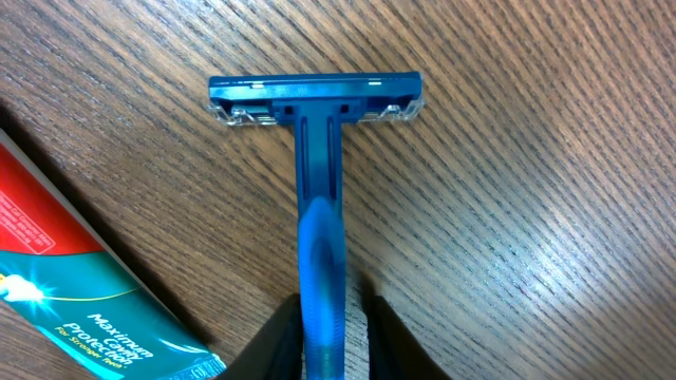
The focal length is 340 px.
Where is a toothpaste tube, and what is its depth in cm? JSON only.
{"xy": [71, 288], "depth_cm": 7.4}
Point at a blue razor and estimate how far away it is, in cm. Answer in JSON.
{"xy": [315, 101], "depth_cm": 6.6}
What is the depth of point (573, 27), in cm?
7.5
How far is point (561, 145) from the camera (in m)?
0.09
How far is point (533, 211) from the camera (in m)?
0.09
